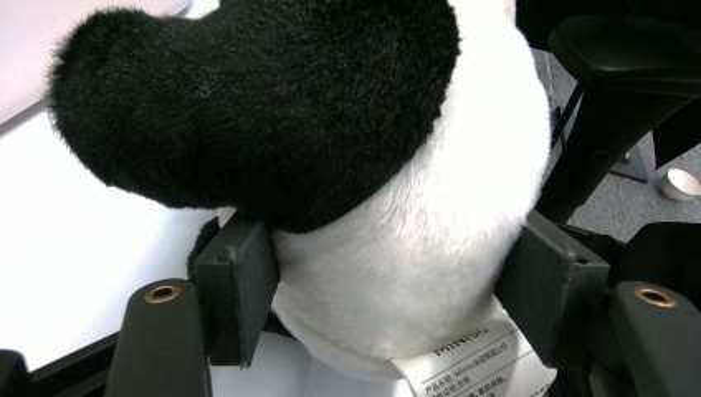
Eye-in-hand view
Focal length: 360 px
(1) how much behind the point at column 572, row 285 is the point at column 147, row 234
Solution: around 13.1cm
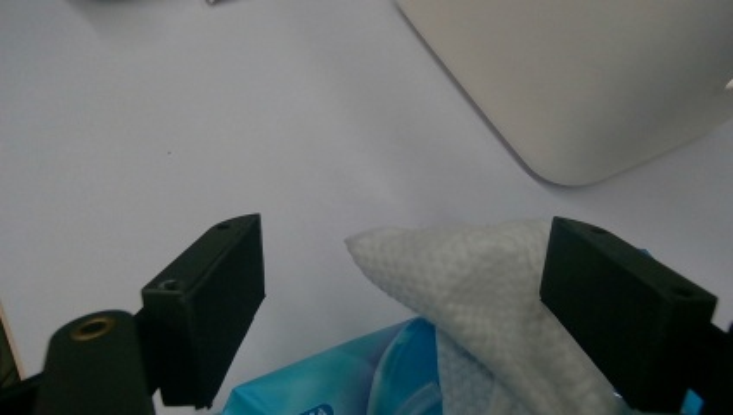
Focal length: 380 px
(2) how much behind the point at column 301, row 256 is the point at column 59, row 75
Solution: around 6.4cm
